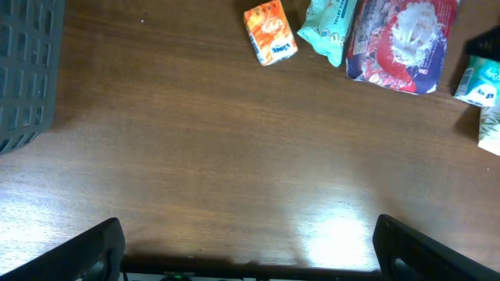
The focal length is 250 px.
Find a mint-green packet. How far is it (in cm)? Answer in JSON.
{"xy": [332, 28], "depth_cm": 33.8}
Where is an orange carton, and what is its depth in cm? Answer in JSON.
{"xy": [270, 31], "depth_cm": 34.4}
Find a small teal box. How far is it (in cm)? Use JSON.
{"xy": [477, 82], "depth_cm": 39.6}
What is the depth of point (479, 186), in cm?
46.2
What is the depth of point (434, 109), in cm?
42.9
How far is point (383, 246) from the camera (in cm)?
8.8
